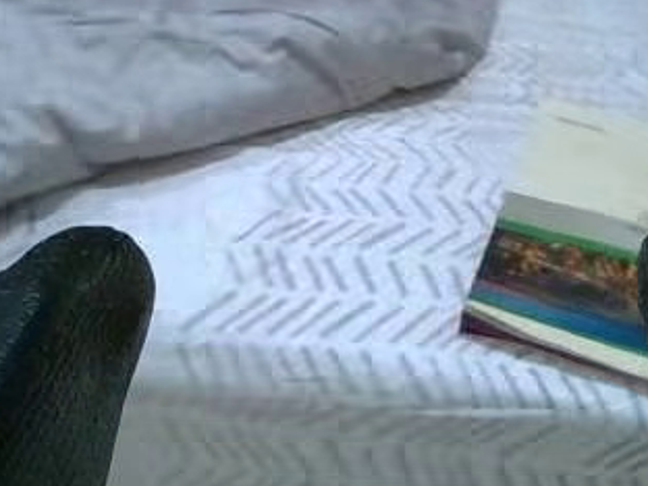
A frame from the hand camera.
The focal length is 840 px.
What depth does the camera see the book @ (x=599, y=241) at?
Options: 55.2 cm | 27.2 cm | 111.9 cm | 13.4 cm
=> 55.2 cm
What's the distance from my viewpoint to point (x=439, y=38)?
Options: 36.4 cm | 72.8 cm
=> 72.8 cm
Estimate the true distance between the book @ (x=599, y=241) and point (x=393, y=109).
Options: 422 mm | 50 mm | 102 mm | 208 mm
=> 208 mm
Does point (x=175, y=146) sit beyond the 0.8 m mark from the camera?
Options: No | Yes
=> No
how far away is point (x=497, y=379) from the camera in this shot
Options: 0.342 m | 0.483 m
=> 0.483 m
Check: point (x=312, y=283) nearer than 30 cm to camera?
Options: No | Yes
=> No
